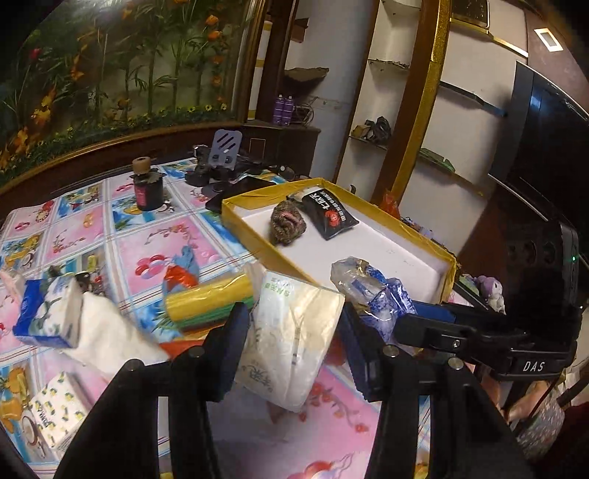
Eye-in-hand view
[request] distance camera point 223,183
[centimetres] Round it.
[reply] 45 centimetres
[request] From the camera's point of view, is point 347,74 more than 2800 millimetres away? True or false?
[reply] false
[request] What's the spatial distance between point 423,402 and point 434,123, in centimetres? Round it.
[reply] 134 centimetres
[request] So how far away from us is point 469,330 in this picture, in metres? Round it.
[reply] 0.10 metres
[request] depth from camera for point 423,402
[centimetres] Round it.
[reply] 16 centimetres
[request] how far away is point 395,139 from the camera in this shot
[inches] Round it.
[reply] 43 inches
